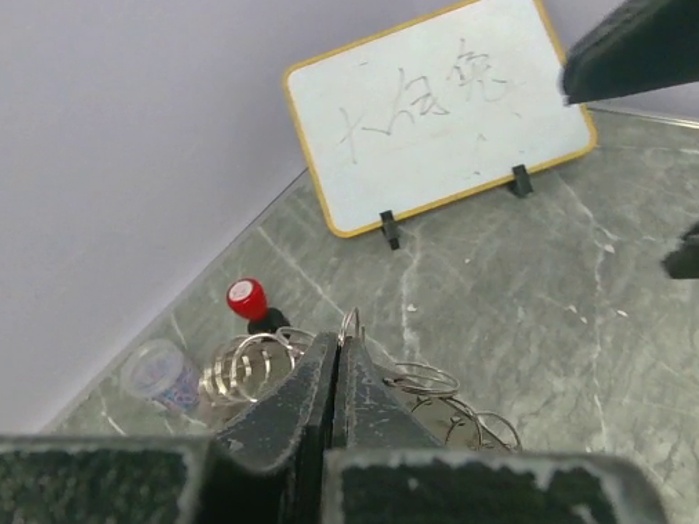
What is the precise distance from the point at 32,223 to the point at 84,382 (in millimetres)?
193

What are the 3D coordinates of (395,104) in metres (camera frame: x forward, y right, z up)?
(0.602, 0.051, 0.173)

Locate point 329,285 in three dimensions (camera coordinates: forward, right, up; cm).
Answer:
(58.2, -2.1, -2.5)

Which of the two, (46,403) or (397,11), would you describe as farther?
(397,11)

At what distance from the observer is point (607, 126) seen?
61.7cm

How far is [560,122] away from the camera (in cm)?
57.1

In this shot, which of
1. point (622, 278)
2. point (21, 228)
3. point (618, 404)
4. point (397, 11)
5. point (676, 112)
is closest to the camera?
point (618, 404)

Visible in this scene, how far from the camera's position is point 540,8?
0.595m

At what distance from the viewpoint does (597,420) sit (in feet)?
1.315

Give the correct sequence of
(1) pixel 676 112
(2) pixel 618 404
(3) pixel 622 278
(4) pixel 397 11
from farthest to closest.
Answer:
(4) pixel 397 11 > (1) pixel 676 112 > (3) pixel 622 278 > (2) pixel 618 404

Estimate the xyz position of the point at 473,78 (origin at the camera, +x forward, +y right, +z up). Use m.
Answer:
(0.594, 0.135, 0.201)

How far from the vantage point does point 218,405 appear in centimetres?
51.2

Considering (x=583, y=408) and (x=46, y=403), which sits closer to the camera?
(x=583, y=408)

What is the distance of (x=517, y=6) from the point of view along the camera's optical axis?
0.598 m

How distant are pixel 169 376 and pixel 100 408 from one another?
124 millimetres

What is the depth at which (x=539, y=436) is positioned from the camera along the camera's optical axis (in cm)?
40.7

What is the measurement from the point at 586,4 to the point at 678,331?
1.317ft

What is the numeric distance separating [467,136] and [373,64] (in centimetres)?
13.5

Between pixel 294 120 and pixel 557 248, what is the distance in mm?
315

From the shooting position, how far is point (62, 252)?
0.555 metres

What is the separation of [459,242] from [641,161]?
0.212 meters

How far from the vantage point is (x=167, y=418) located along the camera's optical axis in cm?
53.1

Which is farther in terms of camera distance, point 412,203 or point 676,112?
point 676,112
